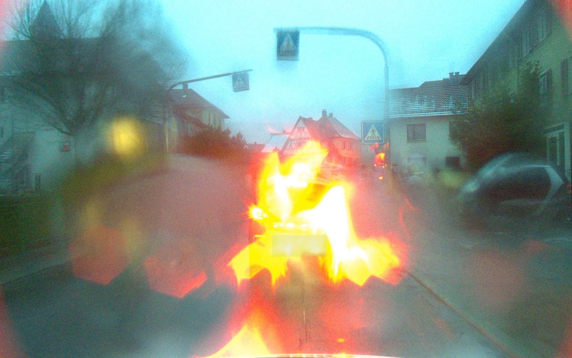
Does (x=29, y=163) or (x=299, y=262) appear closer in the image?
(x=299, y=262)

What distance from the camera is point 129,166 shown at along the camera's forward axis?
102 feet

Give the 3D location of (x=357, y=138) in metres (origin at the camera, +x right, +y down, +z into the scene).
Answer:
(2.36, -1.26, 17.11)

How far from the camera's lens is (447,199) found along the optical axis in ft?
69.6

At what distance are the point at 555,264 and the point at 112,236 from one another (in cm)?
961

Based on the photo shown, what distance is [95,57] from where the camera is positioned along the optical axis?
16.9m

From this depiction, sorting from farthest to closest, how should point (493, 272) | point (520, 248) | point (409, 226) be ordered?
point (409, 226) → point (520, 248) → point (493, 272)

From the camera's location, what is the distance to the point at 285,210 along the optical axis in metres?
7.27

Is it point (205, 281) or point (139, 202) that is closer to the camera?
point (205, 281)

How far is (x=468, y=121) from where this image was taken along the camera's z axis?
19888 millimetres

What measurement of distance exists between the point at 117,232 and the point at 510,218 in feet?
32.9

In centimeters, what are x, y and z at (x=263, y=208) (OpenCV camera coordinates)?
(-42, 47, 734)

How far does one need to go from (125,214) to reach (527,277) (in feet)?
34.9

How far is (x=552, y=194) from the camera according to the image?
11.9 m

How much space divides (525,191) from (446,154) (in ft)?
96.4

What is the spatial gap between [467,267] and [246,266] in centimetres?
351

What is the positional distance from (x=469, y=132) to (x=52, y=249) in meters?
15.7

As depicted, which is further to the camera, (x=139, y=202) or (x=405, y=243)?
(x=139, y=202)

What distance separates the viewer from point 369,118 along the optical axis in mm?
17051

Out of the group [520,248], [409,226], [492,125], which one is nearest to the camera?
[520,248]

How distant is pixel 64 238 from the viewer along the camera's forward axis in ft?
34.4

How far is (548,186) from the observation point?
11909 mm

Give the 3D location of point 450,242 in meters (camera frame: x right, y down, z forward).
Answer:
(3.35, 1.32, 10.11)
